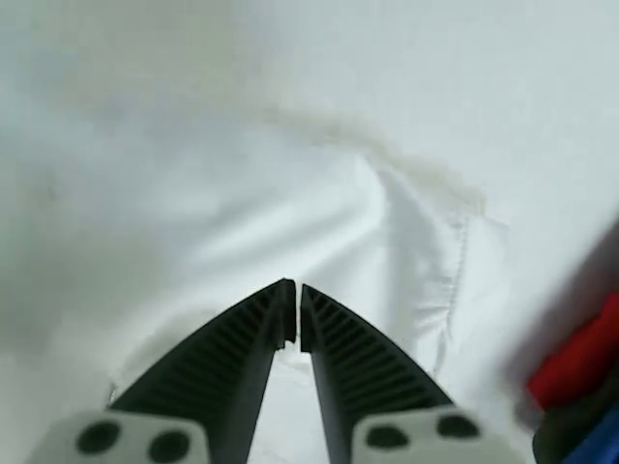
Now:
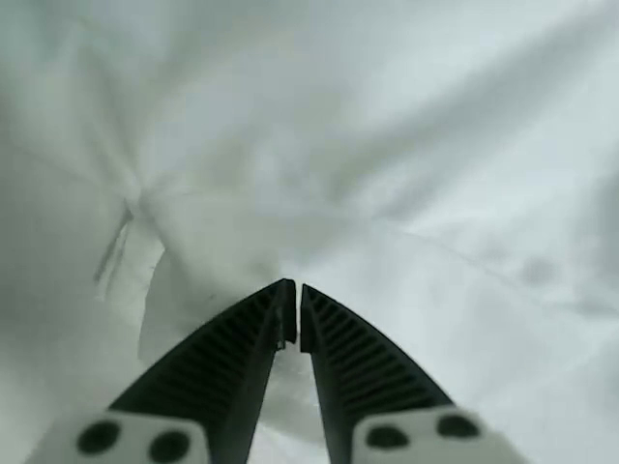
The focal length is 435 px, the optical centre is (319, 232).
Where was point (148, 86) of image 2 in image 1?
[113, 317]
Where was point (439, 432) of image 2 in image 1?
on the gripper
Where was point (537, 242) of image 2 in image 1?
hidden
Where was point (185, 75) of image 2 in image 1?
[133, 308]
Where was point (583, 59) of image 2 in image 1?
[357, 266]
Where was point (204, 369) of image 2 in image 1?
on the gripper
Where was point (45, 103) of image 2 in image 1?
[56, 334]
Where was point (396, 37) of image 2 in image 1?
[248, 271]
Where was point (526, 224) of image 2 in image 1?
hidden
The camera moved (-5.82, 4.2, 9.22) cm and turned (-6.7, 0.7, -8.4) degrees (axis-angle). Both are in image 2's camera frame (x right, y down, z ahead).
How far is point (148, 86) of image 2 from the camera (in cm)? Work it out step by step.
Match in image 1: (113, 317)
Lens distortion: small
Corrected for the turn = (113, 317) rotated by (6.7, -0.7, 8.4) degrees = (102, 235)
Parallax in y = 235 - 86 = 149 px
Pixels from centre = 235 - 232 = 3 px
Depth = (focal length × move down - pixels from centre × move ahead) / parallax = (435 × 4.2 - 3 × 9.22) / 149 = (1827 - 27.66) / 149 = 1799.34 / 149 = 12.1 cm
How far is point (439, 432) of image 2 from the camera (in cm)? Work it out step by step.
Match in image 1: it moves with the camera, so can't triangulate
Depth ≈ 7.5 cm
